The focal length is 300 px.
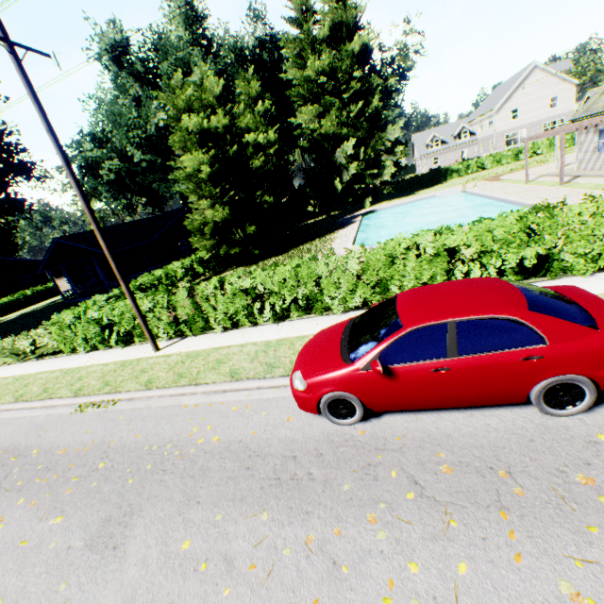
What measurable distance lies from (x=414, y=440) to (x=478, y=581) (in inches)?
67.4

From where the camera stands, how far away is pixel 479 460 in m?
3.86

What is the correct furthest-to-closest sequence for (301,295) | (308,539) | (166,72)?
(166,72) → (301,295) → (308,539)

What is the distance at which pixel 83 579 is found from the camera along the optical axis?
3795mm

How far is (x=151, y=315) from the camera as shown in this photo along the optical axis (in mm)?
10883

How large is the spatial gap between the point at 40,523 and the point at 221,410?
10.5 ft

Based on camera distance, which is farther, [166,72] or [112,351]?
[166,72]

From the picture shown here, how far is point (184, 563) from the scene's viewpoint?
3646mm

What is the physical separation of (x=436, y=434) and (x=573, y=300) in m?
2.82

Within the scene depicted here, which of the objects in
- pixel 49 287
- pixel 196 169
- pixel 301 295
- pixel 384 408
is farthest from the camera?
pixel 49 287

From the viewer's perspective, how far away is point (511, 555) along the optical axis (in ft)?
9.52

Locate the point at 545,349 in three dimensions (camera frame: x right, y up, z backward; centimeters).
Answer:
(311, -61, -385)

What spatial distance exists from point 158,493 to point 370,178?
3735 centimetres

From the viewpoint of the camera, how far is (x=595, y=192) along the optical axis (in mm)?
14641

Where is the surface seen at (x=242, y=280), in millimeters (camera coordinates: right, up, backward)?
(-1924, 682, -9695)

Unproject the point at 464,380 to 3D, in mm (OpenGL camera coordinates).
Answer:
(2253, -1091, -4180)

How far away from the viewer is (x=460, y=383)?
4.21 meters

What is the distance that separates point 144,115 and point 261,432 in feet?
122

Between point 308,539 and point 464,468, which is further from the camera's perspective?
point 464,468

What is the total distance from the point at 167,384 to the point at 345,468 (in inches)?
216

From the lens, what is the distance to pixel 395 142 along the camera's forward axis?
37031 mm

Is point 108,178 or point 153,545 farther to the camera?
point 108,178

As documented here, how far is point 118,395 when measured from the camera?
8.03 meters
